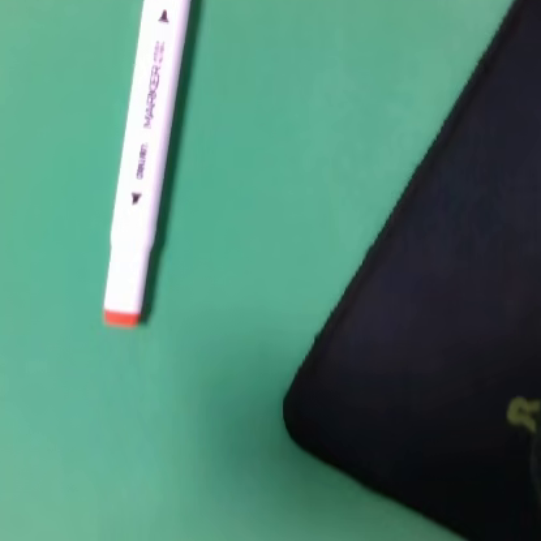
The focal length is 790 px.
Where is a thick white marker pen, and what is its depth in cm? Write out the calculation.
Position in the image: (164, 3)
Endpoints: (126, 117), (170, 123)
Size in pixels = √((170 - 126)² + (123 - 117)²) = 44 px
Physical size ≈ 1.6 cm
Depth = focal length × physical size / size in pixels = 790 × 1.6 / 44 = 28.7 cm
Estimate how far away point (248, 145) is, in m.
0.29
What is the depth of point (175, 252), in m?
0.29
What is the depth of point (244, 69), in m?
0.29
